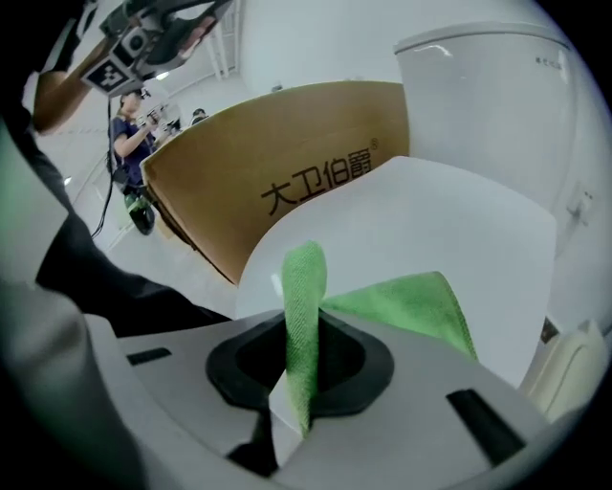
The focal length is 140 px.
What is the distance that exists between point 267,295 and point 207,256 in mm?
311

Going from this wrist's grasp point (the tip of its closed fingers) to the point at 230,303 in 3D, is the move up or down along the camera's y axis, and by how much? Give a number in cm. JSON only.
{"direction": "down", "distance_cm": 32.7}

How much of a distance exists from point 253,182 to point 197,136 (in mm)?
161

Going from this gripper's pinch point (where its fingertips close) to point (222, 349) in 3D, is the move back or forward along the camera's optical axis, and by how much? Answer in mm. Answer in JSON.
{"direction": "back", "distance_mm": 58}

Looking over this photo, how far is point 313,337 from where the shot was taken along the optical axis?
0.277 feet

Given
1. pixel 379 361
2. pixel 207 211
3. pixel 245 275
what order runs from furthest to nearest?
pixel 207 211, pixel 245 275, pixel 379 361

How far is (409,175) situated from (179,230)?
54.9 cm

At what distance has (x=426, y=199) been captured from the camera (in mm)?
188

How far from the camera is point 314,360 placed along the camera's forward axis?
0.081 metres

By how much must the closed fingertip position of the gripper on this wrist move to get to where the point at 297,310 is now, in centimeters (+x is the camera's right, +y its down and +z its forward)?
(0.2, -0.7, -1.8)

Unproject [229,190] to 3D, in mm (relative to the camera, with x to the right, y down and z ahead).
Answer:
(-176, -116, 305)

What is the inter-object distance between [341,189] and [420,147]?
0.236 metres

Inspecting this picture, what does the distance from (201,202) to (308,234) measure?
0.271 m

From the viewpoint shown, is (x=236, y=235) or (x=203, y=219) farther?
(x=236, y=235)

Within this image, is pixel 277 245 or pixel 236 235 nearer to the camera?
pixel 277 245

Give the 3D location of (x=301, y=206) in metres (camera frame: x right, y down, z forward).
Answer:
(-0.007, -0.067, 0.276)

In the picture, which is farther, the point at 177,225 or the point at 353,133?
the point at 353,133

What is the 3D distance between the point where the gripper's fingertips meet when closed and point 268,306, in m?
0.059

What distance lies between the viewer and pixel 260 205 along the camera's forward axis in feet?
1.146

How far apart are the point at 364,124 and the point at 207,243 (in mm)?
544

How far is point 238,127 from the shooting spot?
0.792 ft

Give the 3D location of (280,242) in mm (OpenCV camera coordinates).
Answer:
(-38, 3, 218)

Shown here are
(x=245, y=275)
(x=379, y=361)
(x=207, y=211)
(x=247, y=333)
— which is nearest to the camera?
(x=379, y=361)

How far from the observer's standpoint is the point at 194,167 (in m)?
0.248

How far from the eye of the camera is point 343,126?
314mm

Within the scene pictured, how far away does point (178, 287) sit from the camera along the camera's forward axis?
0.933 m

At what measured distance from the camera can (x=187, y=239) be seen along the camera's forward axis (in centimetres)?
32.3
